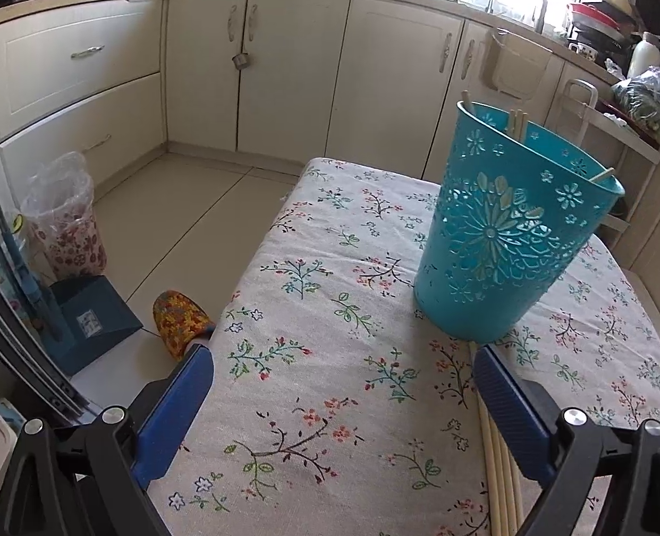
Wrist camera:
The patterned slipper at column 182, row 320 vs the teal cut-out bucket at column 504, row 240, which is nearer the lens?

the teal cut-out bucket

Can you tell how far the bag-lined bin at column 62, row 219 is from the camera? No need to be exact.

approximately 0.58 meters

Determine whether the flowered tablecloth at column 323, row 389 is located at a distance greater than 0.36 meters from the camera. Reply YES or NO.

NO

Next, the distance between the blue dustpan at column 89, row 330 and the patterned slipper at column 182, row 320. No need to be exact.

approximately 0.32 meters

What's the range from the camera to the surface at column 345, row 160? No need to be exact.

approximately 1.19 meters

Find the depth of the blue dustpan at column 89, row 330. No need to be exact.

approximately 0.63 meters

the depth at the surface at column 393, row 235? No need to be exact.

approximately 0.34 meters

